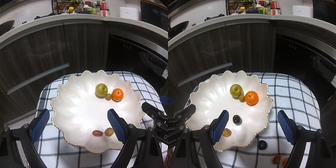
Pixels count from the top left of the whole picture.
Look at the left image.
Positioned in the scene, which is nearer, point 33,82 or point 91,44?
point 33,82

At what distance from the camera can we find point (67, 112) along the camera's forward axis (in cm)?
23.5

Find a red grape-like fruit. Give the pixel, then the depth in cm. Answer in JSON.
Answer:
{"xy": [97, 133], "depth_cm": 18.4}

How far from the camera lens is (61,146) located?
6.65 inches

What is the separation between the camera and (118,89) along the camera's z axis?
269 mm

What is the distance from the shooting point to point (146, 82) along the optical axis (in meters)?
0.348

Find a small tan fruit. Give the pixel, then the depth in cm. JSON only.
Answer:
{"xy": [109, 132], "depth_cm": 17.8}

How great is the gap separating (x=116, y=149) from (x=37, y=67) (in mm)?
604

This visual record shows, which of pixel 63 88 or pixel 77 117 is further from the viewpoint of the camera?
pixel 63 88

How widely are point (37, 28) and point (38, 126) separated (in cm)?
52.1

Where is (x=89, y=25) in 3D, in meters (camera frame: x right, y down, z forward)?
(0.056, -0.465, 0.506)

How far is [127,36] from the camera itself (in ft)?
1.503

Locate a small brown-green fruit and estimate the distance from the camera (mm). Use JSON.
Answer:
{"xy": [108, 96], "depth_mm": 277}

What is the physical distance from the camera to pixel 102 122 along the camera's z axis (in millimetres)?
223

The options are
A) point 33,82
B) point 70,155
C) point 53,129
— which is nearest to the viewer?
point 70,155

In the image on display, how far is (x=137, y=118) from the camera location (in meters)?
0.182

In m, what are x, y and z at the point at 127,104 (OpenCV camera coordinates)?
(0.159, 0.071, 0.255)

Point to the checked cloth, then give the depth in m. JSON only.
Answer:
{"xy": [53, 142], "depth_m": 0.175}

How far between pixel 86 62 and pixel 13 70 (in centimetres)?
61.8

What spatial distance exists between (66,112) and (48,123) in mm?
75

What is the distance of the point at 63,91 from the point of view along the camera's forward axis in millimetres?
260
